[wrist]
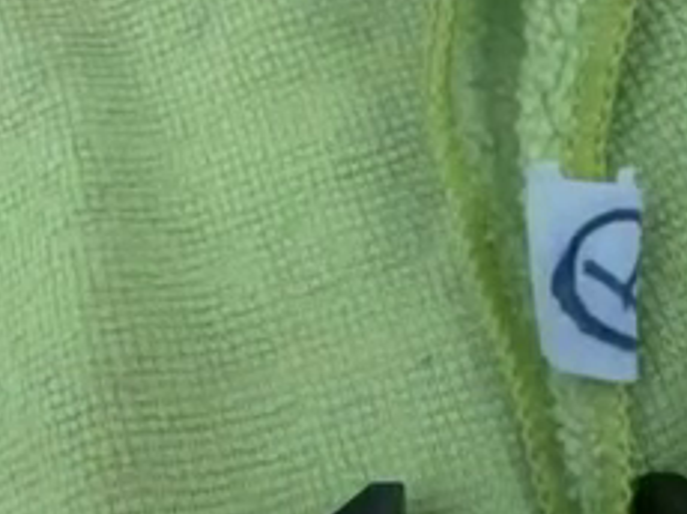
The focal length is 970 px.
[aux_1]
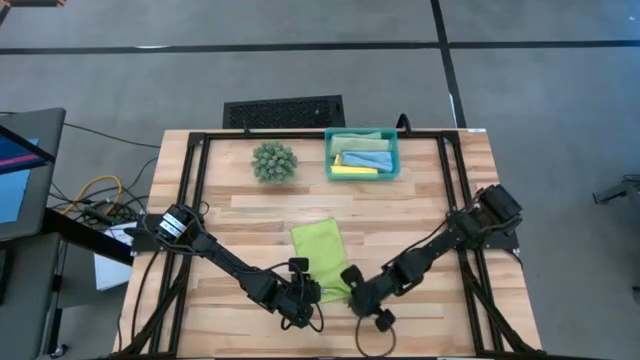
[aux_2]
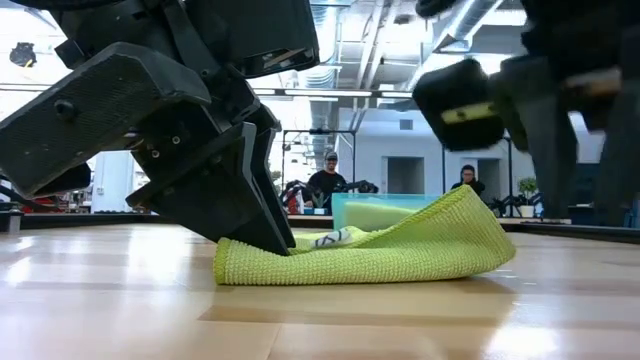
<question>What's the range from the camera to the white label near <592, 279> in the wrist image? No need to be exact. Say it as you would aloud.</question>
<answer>ten centimetres</answer>
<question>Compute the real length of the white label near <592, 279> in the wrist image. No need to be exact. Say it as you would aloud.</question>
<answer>two centimetres</answer>
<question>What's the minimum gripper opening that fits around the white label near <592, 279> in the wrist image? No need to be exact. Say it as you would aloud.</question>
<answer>one centimetre</answer>
